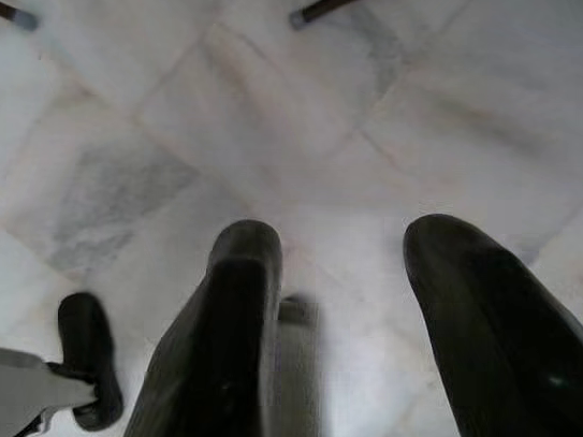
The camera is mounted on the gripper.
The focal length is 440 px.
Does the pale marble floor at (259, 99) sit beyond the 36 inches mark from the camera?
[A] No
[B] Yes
[A] No
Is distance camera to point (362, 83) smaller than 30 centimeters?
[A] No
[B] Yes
[A] No
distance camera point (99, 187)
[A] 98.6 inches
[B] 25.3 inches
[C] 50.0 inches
[B] 25.3 inches
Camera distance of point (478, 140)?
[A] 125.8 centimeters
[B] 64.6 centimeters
[B] 64.6 centimeters
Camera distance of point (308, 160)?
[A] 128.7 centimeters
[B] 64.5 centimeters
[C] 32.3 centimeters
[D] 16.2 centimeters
[B] 64.5 centimeters
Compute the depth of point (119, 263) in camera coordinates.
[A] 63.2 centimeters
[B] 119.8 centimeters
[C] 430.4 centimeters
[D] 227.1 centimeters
[A] 63.2 centimeters
